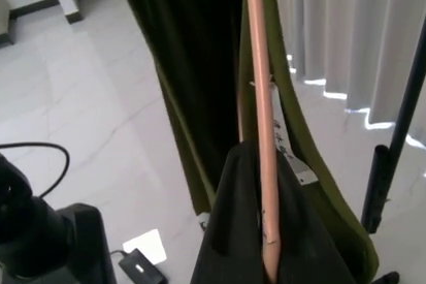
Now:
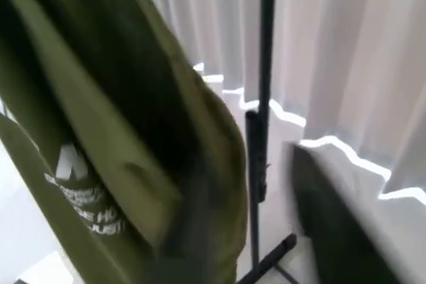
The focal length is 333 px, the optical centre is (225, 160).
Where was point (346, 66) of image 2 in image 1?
out of view
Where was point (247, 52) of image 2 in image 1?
[379, 72]
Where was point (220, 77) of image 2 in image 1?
[344, 94]
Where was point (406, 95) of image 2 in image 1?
out of view
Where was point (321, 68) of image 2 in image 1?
out of view
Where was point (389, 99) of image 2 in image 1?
out of view
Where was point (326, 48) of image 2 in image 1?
out of view
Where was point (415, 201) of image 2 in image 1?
out of view
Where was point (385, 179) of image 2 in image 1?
out of view
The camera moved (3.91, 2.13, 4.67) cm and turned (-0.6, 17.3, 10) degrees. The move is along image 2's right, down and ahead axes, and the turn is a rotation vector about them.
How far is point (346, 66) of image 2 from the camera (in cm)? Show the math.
In image 1: out of view, so can't triangulate
Estimated depth ~ 123.6 cm
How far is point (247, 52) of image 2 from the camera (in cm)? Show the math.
In image 1: (379, 72)
Lens distortion: small
Corrected for the turn = (379, 72) rotated by (0.6, -17.3, -10) degrees = (254, 60)
Shift in y = 60 - 52 = 8 px, too small to triangulate
Estimated depth ~ 150.3 cm
